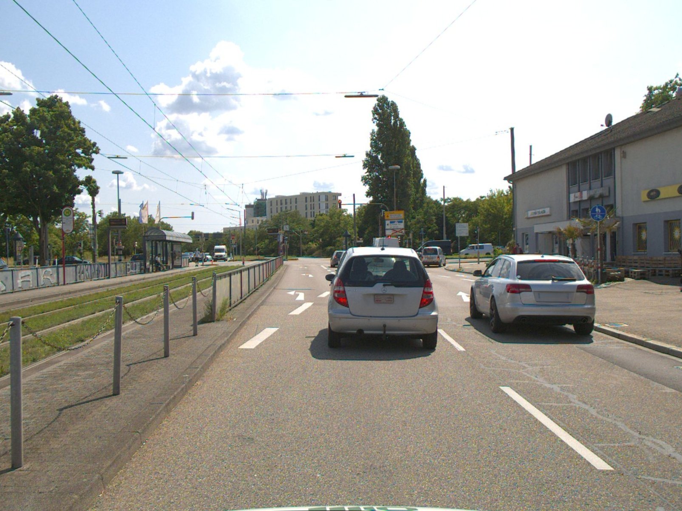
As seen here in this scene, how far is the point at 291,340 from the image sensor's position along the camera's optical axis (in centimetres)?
1182

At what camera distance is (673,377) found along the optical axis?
8613 mm

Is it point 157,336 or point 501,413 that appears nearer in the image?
point 501,413

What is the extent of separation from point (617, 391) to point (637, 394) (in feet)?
0.79

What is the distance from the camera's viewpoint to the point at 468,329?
1384 centimetres

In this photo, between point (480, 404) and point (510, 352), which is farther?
point (510, 352)

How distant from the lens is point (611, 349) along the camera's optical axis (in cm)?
1095

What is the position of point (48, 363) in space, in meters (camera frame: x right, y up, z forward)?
(-4.19, -1.48, 9.80)

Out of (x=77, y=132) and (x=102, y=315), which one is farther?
(x=77, y=132)

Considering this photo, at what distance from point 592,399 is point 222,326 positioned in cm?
759

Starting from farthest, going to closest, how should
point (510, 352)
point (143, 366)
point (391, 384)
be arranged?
point (510, 352) > point (143, 366) > point (391, 384)

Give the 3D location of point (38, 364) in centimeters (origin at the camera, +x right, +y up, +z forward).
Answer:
(-447, -154, 1008)

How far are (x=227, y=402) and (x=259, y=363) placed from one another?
8.31ft

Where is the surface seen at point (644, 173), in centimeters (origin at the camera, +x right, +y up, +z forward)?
(1527, 394, 3494)

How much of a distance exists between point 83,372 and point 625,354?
7674mm

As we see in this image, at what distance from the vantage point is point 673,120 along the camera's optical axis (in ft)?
103

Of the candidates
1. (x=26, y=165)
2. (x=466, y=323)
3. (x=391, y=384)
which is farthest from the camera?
(x=26, y=165)

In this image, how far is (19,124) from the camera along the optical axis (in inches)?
2100

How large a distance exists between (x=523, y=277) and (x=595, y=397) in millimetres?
5111

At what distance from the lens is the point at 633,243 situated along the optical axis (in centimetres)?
3627

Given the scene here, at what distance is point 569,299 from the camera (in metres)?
12.1

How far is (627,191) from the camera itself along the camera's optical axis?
36682mm

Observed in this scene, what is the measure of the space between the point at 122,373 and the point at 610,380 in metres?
5.84
